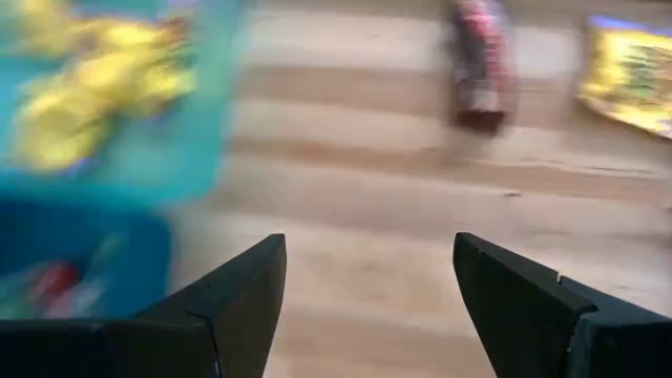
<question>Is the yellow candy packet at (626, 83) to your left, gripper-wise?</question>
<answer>No</answer>
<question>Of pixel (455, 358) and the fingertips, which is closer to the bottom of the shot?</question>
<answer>Pixel (455, 358) is nearer the bottom of the shot than the fingertips.</answer>
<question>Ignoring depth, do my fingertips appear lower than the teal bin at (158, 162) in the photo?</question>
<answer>Yes.</answer>
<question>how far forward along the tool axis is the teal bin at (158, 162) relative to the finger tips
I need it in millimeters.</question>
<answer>Along where the gripper points, the separation between its tips and the teal bin at (158, 162) is 157 mm.</answer>
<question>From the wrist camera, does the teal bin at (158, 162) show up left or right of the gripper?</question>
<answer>To bring the tool in line with the teal bin at (158, 162), nudge it left.</answer>
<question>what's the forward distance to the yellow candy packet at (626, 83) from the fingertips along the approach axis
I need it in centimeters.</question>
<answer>To be level with the yellow candy packet at (626, 83), the gripper must still advance 13.2 cm.</answer>
